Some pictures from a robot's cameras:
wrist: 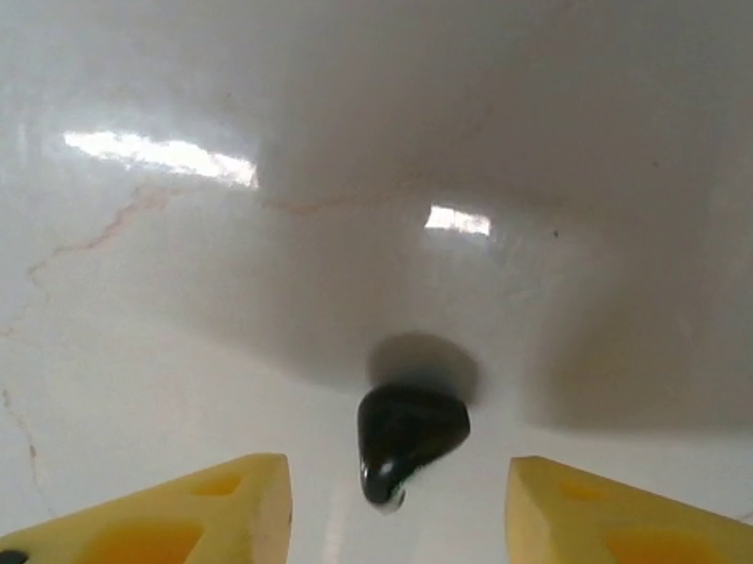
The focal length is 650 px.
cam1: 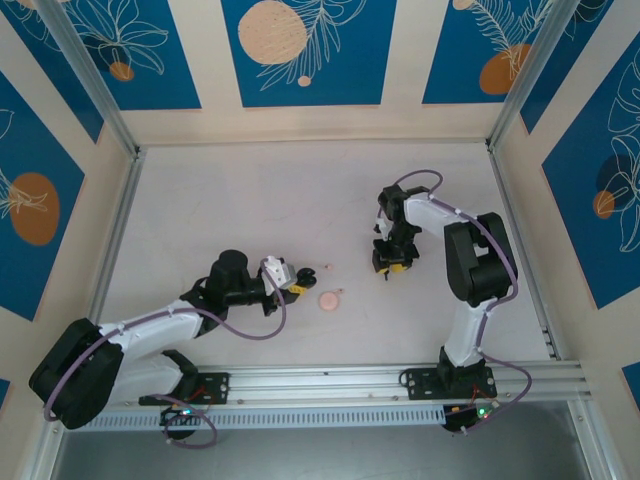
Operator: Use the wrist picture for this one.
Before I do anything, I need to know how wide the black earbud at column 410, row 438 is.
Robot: roughly 0.017 m
